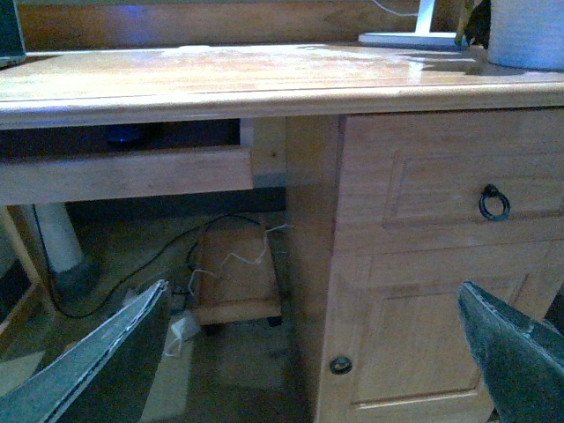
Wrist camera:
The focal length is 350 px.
Locate any drawers and estimate the distance from the camera (metres). (Use "None" if it's out of view.)
x=423, y=185, 0.431 m
The pull-out shelf near x=123, y=174 is less than 0.2 m from camera, true? (Use "None" if it's out of view.)
no
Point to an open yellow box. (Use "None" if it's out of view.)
None
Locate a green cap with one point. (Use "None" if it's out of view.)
None
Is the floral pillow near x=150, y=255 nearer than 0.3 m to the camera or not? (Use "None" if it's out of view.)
None
